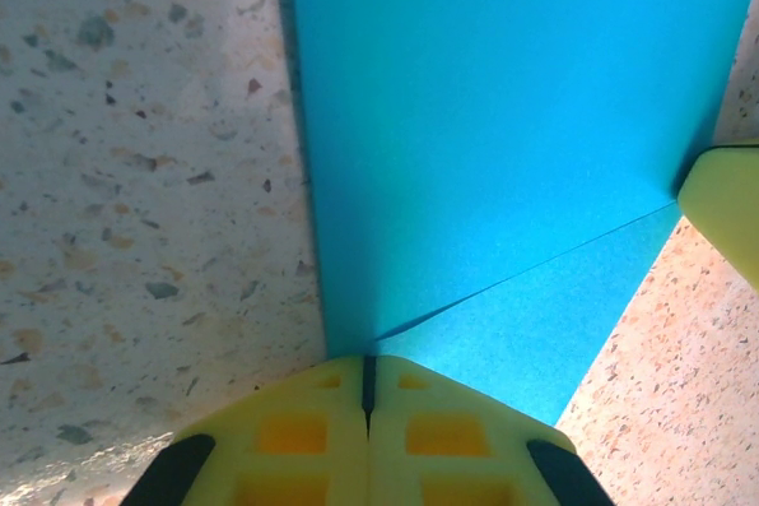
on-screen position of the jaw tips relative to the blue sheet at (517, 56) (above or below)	below
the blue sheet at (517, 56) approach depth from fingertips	0.6 in
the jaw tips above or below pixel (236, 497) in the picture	above
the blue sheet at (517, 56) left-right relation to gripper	right
